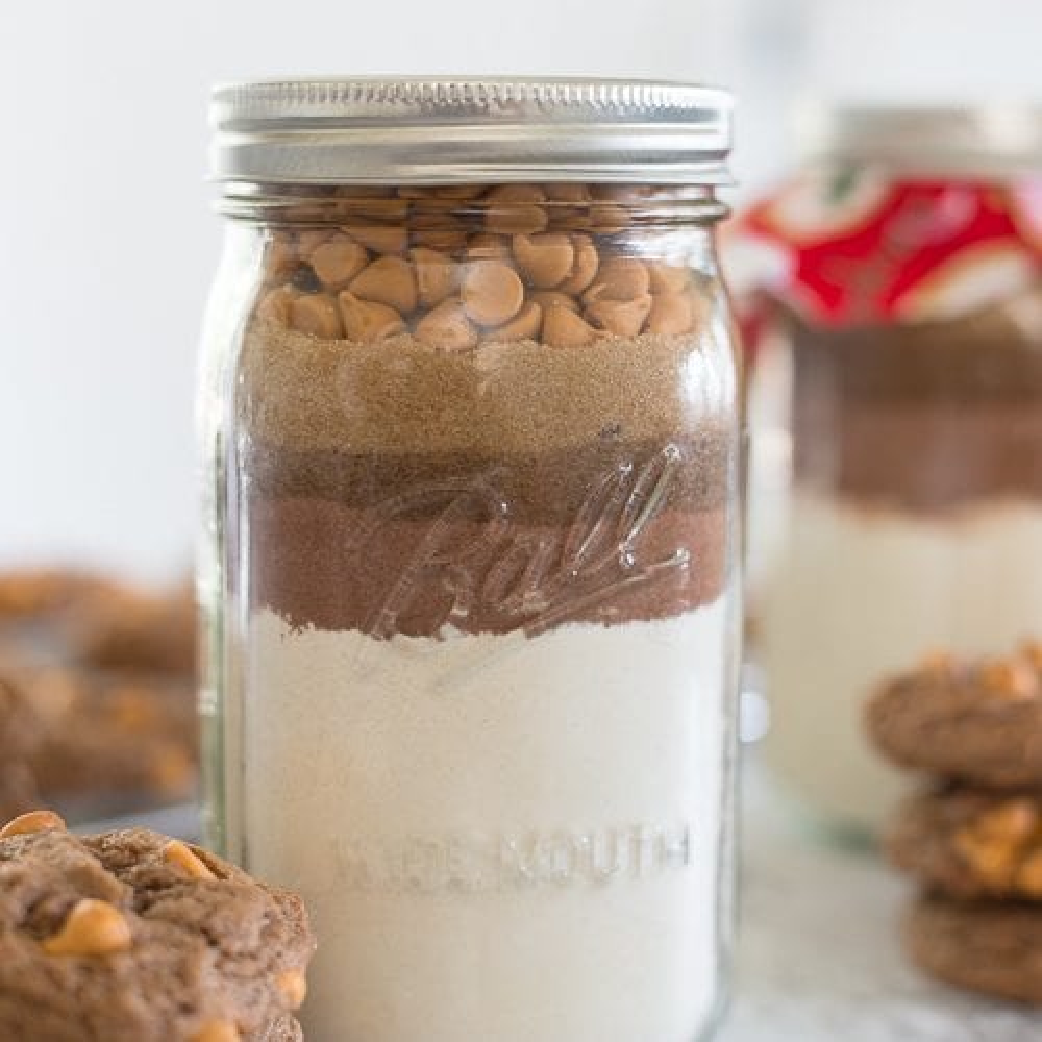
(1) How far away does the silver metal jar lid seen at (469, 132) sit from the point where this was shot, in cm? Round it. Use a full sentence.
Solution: In camera coordinates, the silver metal jar lid seen at (469, 132) has a depth of 50cm.
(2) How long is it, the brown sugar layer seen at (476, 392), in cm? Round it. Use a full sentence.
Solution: Measured end to end, the brown sugar layer seen at (476, 392) is approximately 9cm.
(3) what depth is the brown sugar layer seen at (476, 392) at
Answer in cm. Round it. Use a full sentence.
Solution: The distance from the camera to the brown sugar layer seen at (476, 392) comes out to 50cm.
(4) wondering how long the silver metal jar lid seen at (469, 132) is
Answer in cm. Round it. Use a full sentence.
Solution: From one end to the other, the silver metal jar lid seen at (469, 132) is roughly 9cm.
